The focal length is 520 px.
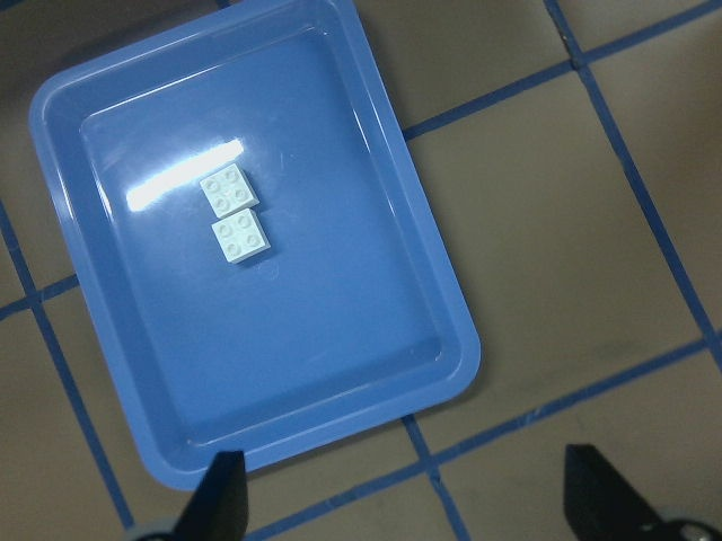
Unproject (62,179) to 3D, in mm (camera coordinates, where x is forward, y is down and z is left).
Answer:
(397, -69, 228)

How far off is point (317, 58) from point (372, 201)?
12.4 centimetres

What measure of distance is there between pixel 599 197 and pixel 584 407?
162 millimetres

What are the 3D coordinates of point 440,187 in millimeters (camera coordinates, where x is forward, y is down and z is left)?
(414, -65, -61)

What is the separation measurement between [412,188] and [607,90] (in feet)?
0.585

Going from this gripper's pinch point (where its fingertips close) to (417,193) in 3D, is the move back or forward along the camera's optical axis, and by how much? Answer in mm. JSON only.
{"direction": "forward", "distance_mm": 220}

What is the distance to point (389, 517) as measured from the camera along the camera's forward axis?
1.335 feet

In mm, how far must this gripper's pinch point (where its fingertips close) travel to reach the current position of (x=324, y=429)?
232

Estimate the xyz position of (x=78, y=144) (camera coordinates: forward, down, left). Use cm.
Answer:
(42.1, -10.1, 22.9)

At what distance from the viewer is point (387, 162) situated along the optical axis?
39.5cm

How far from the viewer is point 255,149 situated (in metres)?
0.421

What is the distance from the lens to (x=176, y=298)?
0.420 m

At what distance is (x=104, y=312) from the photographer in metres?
0.391

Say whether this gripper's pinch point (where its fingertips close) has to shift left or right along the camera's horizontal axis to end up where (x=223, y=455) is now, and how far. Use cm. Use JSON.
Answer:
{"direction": "left", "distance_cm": 4.9}

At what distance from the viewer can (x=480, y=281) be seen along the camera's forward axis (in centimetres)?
40.9

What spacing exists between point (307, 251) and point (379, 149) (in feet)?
0.320

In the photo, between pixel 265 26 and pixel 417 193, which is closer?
pixel 417 193

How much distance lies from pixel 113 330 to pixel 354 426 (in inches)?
7.58

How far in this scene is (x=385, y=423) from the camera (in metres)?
0.409

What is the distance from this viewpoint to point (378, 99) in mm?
385

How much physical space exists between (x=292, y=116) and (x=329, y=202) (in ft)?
0.248

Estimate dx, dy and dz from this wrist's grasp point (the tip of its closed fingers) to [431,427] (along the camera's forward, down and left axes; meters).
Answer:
(0.247, 0.065, -0.041)

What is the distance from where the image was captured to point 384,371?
1.340 ft

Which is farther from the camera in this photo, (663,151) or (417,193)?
(663,151)
